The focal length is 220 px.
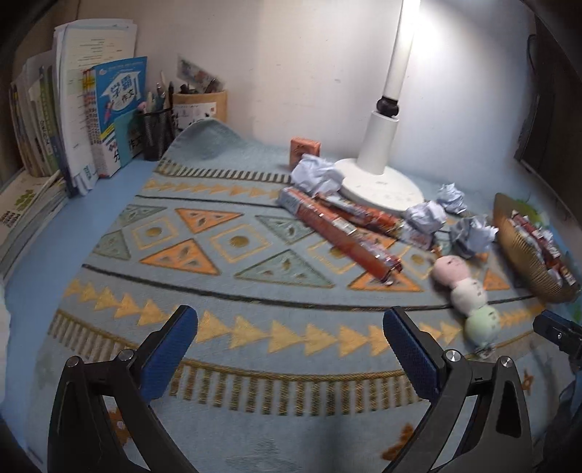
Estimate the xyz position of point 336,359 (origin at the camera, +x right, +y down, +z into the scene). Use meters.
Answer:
(0.035, 0.086, 0.146)

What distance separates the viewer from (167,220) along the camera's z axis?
0.232 m

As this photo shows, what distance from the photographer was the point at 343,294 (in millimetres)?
189

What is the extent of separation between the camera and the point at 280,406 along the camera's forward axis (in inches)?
4.62

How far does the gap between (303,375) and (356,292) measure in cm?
9.0

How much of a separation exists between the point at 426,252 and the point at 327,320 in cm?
16.7

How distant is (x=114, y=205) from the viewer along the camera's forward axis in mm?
243

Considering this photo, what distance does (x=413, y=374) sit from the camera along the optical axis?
6.9cm

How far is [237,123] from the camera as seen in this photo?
378 millimetres

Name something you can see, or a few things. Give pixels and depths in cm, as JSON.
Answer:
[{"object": "pen cup", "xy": [156, 135], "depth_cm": 32.5}]

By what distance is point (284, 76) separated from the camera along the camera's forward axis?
0.313m

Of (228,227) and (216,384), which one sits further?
(228,227)

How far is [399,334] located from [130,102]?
0.501 m

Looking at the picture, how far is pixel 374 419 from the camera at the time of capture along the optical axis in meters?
0.111

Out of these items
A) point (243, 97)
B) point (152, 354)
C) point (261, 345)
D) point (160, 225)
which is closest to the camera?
point (152, 354)

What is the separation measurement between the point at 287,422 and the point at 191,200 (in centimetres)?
26.0

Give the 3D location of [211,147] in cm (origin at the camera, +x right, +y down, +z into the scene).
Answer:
(-12.9, -15.9, 33.4)

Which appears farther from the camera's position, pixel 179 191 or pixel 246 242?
pixel 179 191
